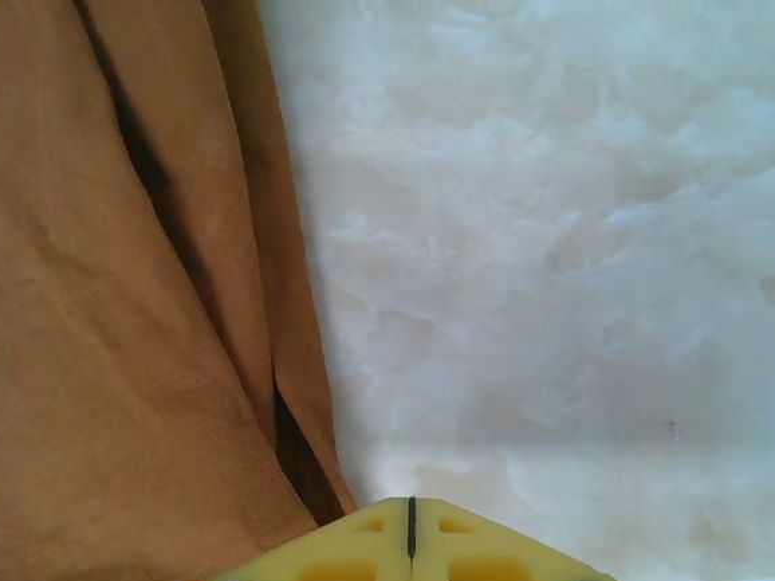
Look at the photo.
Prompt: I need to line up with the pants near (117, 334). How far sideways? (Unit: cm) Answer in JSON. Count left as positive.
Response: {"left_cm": 7.8}

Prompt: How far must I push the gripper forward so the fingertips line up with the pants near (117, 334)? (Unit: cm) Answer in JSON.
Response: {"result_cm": 5.6}

